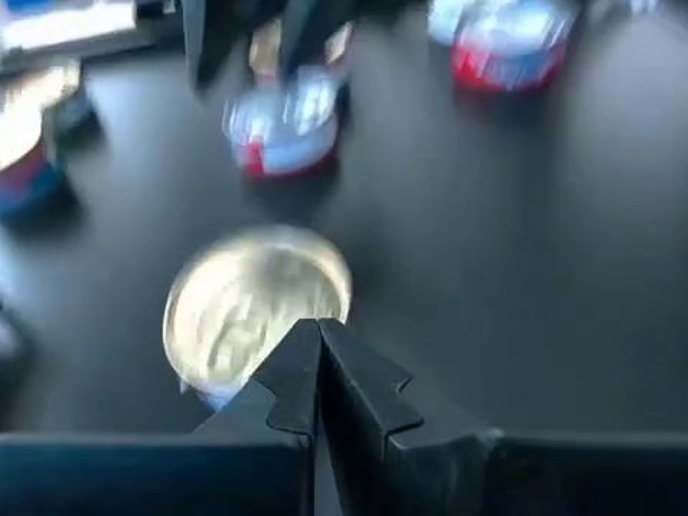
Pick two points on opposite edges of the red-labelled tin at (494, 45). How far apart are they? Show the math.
Real size: about 8.8 cm
Edge pixels: (455, 45), (566, 45)
Size in the image = 566 - 455 = 111 px
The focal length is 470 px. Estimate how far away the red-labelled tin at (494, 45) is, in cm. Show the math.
Depth = focal length * real size / size in the image = 470 * 8.8 / 111 = 37.3 cm
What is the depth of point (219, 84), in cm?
47.0
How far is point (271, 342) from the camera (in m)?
0.200
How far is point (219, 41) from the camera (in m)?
0.220
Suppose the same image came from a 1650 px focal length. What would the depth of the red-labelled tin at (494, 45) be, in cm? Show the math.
Depth = focal length * real size / size in the image = 1650 * 8.8 / 111 = 130.8 cm
